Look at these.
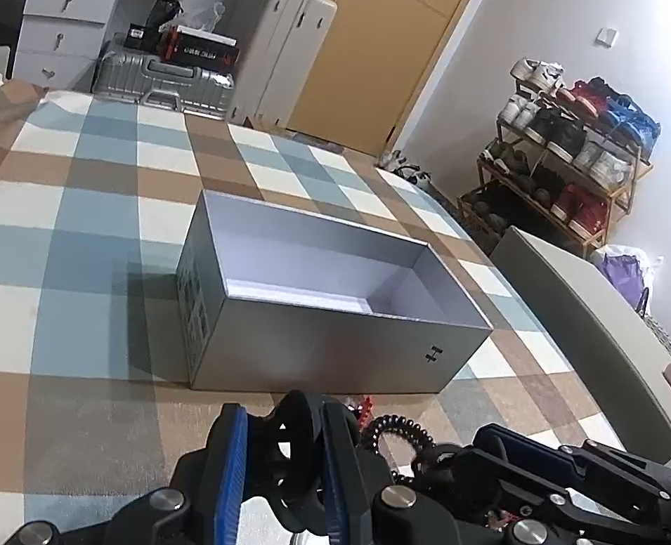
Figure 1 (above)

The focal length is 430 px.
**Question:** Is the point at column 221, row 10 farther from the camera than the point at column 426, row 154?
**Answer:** No.

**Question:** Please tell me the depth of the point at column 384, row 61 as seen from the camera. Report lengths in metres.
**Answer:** 2.26

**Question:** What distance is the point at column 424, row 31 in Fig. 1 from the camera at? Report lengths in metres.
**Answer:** 2.21

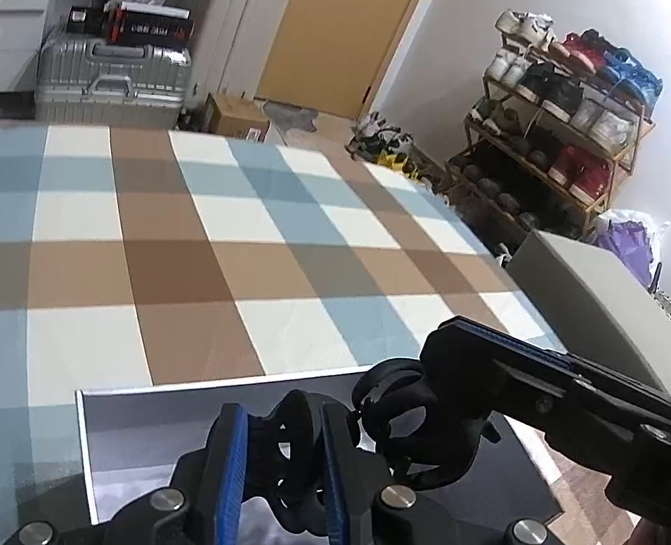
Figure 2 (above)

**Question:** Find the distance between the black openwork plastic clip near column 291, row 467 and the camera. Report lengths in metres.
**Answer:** 0.11

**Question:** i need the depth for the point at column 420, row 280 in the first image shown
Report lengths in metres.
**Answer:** 0.34

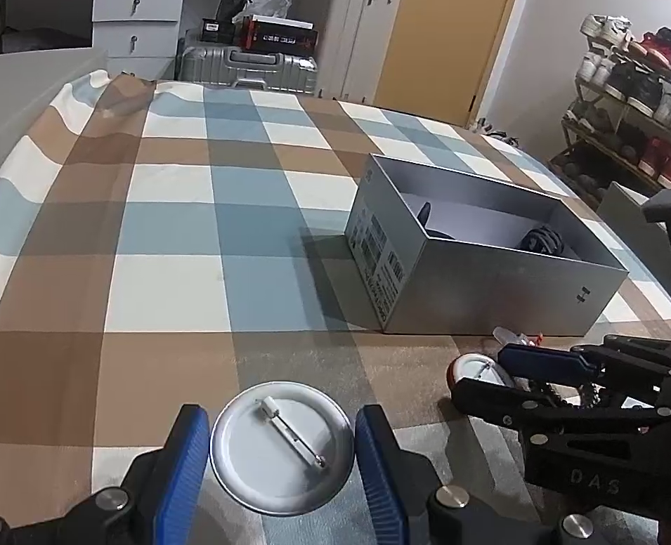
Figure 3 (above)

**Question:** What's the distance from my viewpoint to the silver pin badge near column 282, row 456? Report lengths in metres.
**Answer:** 0.11

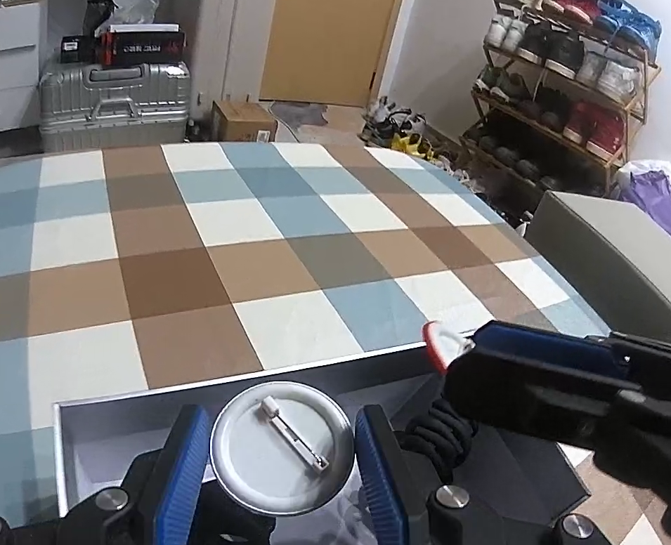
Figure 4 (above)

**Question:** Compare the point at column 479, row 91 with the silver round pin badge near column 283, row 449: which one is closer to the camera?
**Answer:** silver round pin badge near column 283, row 449

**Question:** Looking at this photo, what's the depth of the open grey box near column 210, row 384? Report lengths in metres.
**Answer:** 0.14

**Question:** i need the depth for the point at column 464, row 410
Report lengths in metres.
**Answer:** 0.11

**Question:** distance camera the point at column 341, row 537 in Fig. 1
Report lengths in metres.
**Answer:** 0.07

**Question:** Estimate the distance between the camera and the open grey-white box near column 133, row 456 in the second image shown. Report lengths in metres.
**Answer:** 0.15

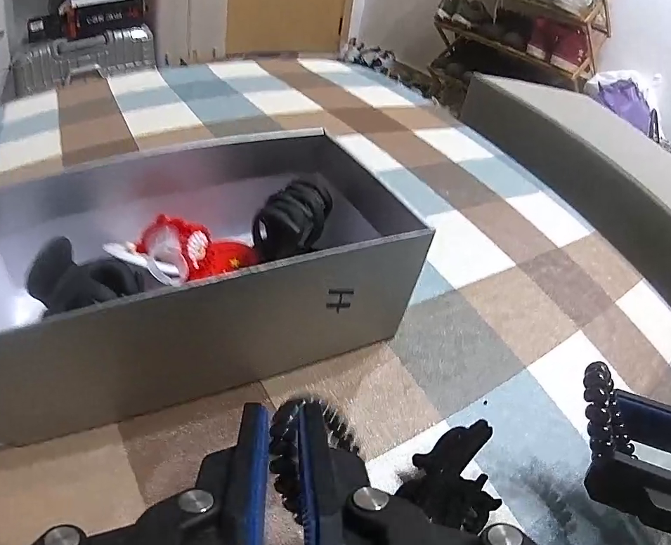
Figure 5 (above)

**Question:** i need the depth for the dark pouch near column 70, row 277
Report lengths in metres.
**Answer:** 0.16

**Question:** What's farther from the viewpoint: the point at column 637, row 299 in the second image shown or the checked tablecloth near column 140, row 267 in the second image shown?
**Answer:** point at column 637, row 299 in the second image shown

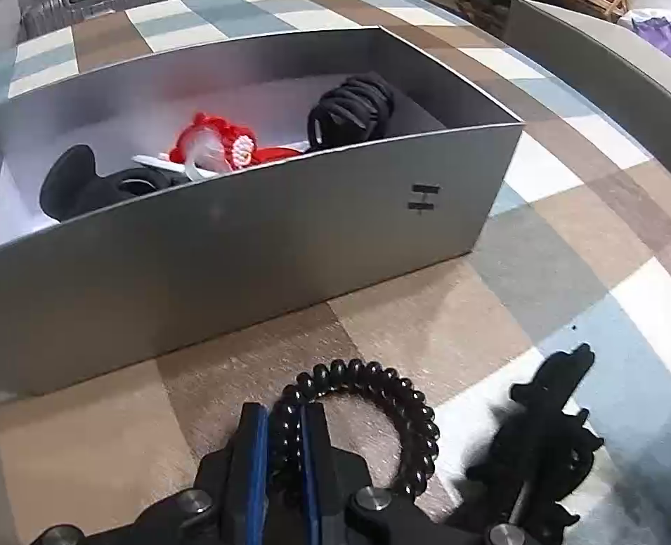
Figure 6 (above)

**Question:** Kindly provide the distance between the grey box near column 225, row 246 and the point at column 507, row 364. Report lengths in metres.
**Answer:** 0.11

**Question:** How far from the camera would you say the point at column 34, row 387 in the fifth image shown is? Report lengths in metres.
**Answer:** 0.12

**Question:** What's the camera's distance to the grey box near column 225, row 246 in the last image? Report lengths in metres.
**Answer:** 0.11

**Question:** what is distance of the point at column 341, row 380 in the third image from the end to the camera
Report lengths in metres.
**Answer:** 0.17

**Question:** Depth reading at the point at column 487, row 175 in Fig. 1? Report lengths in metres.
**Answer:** 1.95

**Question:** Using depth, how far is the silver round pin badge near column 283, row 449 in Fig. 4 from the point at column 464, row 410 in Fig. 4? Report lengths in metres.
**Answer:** 0.05

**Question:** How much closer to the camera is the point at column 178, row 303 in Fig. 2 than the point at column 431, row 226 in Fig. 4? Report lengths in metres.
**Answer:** 0.18

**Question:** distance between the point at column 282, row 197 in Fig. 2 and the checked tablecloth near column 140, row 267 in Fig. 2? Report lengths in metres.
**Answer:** 0.18

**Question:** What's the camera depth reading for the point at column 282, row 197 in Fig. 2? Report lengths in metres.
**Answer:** 0.40

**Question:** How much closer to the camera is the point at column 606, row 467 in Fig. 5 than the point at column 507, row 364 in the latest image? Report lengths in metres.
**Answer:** 0.04

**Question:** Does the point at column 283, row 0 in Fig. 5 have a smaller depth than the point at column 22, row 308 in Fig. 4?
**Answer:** No.

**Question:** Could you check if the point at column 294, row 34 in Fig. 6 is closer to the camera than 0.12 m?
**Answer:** No.

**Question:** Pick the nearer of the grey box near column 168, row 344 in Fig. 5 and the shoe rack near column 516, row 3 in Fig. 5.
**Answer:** grey box

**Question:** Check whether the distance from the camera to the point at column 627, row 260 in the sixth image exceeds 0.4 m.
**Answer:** No.

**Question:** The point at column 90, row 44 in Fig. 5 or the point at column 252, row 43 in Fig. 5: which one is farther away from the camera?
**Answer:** point at column 252, row 43 in Fig. 5

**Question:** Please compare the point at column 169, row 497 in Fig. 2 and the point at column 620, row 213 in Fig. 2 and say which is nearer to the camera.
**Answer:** point at column 169, row 497 in Fig. 2

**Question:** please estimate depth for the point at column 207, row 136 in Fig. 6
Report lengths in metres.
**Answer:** 0.16

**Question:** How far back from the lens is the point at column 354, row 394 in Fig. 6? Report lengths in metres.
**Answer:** 0.13

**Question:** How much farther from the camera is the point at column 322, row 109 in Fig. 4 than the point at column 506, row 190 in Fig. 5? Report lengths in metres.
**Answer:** 1.85

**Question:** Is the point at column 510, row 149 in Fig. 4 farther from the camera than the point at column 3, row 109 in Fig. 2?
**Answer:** Yes.

